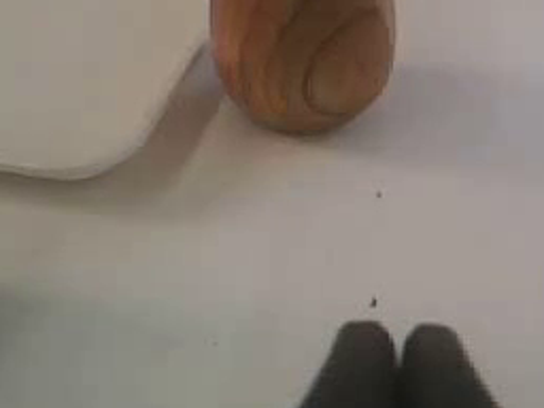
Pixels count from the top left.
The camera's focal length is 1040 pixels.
1. What's farther from the viewpoint: the brown wooden cup at (307, 11) or the white tray at (30, 79)?
[a] the white tray
[b] the brown wooden cup
a
2. what's the real distance the spot at (498, 39) to the white tray at (30, 79)
[a] 212 mm
[b] 49 mm
[c] 102 mm
[d] 441 mm
a
3. The spot at (394, 134) is less than 700 mm from camera, true?
[a] Yes
[b] No
a
4. Could you tell me how far apart the spot at (394, 134) and the brown wooden cup at (307, 11) really are?
[a] 149 mm
[b] 72 mm
b
